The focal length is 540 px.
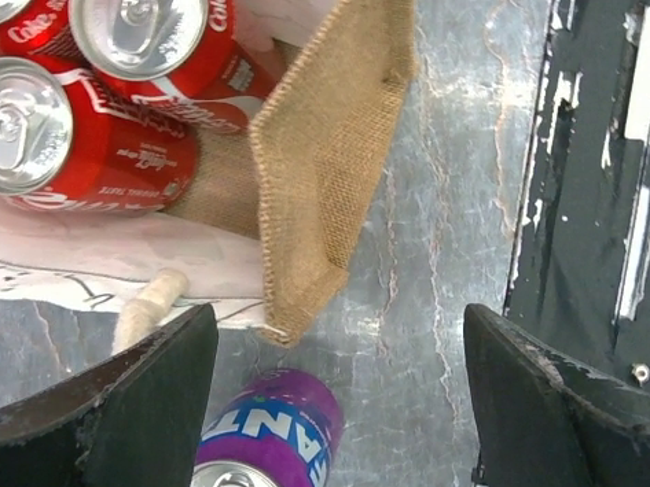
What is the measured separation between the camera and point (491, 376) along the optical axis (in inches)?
4.59

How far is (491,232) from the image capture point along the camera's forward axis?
0.297m

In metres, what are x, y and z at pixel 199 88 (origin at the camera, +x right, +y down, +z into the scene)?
(-0.050, -0.062, 0.216)

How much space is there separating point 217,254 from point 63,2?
11.9 centimetres

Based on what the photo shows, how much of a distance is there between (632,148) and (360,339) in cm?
18.3

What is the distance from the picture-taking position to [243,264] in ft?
0.790

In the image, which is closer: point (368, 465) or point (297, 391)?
point (297, 391)

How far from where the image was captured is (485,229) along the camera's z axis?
298 millimetres

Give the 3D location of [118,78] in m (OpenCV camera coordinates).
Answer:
(-0.078, -0.063, 0.206)

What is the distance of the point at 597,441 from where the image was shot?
6.8 centimetres

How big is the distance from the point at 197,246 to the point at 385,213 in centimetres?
10.8

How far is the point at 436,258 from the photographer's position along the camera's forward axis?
0.303m

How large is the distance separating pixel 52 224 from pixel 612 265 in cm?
28.6

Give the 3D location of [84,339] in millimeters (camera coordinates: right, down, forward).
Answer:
(-149, 60, 337)

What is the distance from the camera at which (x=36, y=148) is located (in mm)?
209

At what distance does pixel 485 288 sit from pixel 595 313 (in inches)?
2.39

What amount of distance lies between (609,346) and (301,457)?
0.594ft

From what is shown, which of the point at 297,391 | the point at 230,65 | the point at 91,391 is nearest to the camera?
the point at 91,391

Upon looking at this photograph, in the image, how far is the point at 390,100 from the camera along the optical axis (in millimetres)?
276

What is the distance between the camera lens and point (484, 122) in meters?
0.295

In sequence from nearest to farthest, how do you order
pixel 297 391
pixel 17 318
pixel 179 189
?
pixel 297 391, pixel 179 189, pixel 17 318

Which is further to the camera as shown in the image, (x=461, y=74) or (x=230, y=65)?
(x=461, y=74)

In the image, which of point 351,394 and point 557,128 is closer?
point 557,128
